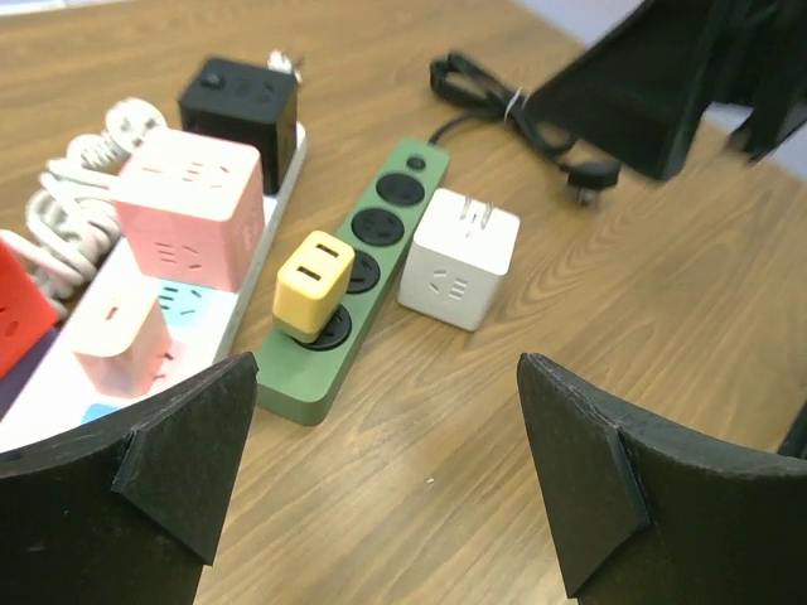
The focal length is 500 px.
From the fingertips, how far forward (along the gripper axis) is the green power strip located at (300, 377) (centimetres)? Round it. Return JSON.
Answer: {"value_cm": 6}
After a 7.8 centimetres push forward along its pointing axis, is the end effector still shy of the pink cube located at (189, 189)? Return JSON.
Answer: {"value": true}
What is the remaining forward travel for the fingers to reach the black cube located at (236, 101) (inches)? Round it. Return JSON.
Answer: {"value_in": 8}
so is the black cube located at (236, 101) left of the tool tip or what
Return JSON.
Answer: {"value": true}
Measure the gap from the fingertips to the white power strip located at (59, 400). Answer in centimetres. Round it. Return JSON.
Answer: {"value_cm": 18}
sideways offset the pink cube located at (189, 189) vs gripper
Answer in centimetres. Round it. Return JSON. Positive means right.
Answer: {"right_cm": -10}
